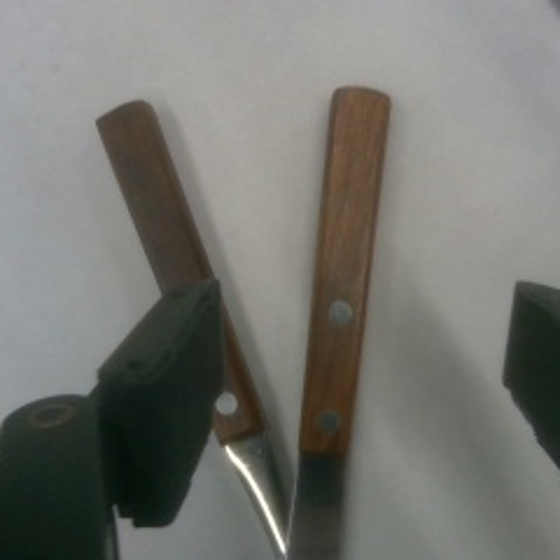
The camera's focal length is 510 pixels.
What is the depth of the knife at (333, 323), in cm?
13.0
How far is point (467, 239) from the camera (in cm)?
14.1
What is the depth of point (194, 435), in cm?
8.3
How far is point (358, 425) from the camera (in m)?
0.140
